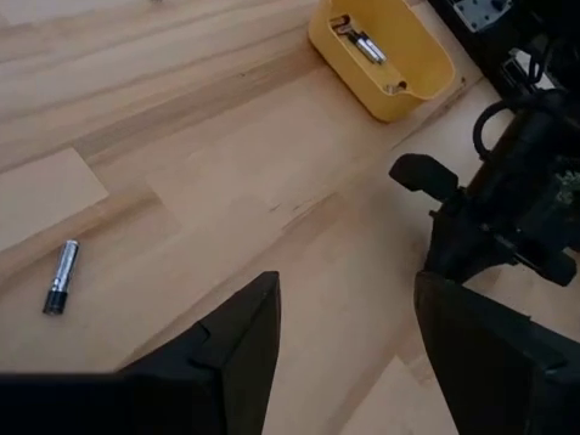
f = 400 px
(1) Estimate how far the dark-and-silver battery sits to the left or right of the gripper tips. [m] Tell me briefly.
Solution: Roughly 0.156 metres left for the dark-and-silver battery.
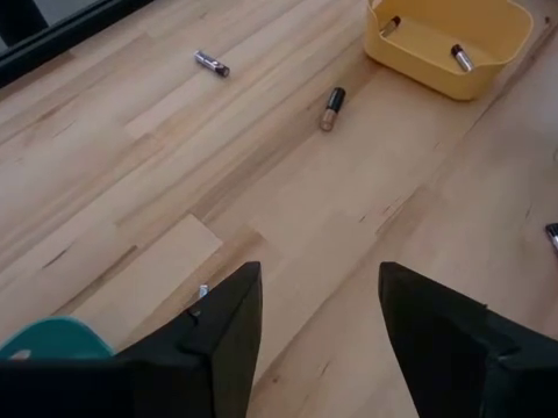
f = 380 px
(2) Estimate how far the yellow tray at (449, 42) sits to the left or right of the gripper tips. [m] Tell me briefly.
Solution: Roughly 0.175 metres right for the yellow tray at (449, 42).
